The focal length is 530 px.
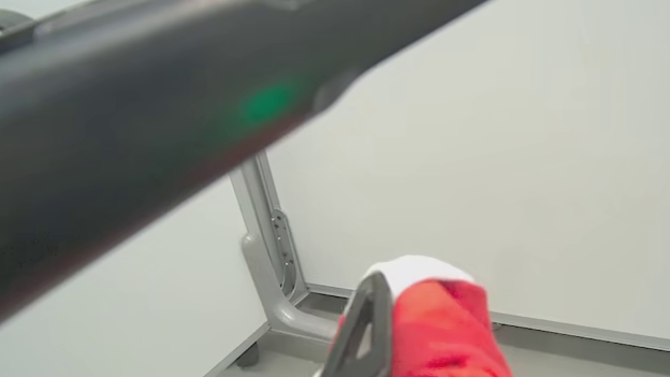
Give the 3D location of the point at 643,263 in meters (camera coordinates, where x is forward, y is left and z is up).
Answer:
(0.659, -0.408, -0.098)

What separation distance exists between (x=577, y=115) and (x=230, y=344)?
2.060 feet

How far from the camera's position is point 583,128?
64.5 cm

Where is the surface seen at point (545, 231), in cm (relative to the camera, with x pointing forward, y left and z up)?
(72.1, -29.8, -6.1)

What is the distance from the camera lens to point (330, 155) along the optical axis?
0.883 metres

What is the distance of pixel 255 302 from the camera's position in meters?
0.906

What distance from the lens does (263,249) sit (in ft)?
2.915

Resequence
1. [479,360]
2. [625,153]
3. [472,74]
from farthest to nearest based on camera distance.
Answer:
1. [472,74]
2. [625,153]
3. [479,360]

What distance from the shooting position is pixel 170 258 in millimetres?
770

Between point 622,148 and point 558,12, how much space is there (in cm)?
18.1

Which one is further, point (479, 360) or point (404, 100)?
point (404, 100)

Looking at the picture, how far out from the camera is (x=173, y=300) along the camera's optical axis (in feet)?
2.536

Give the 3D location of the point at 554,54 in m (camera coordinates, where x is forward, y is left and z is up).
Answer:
(0.636, -0.265, 0.161)

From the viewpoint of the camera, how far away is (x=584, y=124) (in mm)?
644

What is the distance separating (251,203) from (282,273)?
0.583ft

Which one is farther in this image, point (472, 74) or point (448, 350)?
point (472, 74)

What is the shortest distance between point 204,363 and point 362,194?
0.369 metres

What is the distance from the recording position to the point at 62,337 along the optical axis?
2.127 feet

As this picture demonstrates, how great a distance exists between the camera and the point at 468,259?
80.8 centimetres

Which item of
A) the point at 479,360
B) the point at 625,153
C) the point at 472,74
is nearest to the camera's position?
the point at 479,360

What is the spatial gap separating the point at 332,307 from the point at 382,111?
0.466 meters

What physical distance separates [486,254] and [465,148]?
0.169m
